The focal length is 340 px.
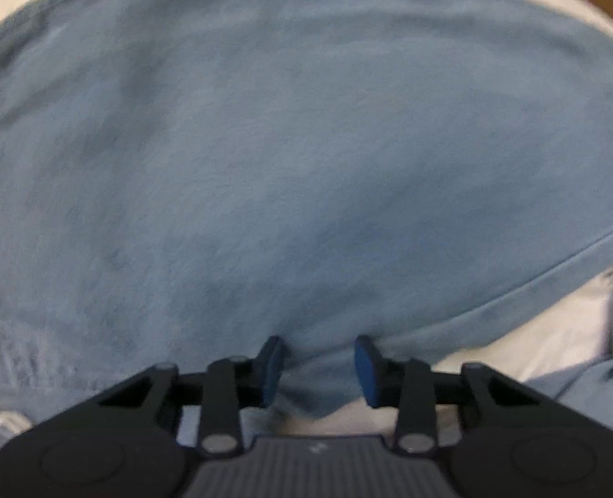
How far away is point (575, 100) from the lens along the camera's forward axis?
0.173 m

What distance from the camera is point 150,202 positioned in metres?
0.149

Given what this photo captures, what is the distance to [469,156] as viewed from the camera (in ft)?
0.529

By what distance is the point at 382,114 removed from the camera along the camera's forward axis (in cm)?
15.7

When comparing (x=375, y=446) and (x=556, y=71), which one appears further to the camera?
(x=556, y=71)

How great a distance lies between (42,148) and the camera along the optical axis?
141 millimetres

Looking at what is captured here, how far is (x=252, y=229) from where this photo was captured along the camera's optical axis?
146 millimetres

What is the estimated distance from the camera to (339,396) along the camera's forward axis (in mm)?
143

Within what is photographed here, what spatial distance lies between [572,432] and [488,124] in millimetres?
168

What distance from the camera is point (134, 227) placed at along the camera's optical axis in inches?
5.81

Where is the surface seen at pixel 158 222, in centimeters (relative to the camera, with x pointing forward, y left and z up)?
(14.8, 6.9, 1.3)

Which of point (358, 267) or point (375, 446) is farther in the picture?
point (358, 267)

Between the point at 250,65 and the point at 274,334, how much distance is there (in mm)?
131

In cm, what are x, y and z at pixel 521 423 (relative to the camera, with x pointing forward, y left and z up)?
(5.6, -4.7, -3.8)

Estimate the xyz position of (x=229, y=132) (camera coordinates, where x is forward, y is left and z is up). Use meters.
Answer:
(0.152, 0.037, 0.055)

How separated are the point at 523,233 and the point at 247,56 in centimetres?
17.5

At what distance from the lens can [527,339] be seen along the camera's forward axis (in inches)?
6.13

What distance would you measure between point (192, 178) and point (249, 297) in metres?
0.061

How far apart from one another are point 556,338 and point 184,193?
219mm

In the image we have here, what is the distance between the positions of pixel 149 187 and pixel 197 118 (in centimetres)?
4.1

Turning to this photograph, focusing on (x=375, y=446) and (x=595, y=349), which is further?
(x=595, y=349)
